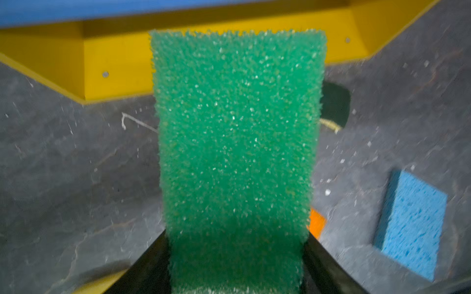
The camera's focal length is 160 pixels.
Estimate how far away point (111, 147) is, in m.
0.251
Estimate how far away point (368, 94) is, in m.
0.307
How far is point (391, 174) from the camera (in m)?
0.273
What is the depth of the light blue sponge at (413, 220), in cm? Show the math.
Physical size ≈ 12.2 cm
Opposite edges: (402, 264), (423, 182)
Size in the image = sqrt((423 - 402)^2 + (264 - 182)^2) = 85 px
Depth = focal length * physical size / size in the image = 160 * 12.2 / 85 = 23.0 cm
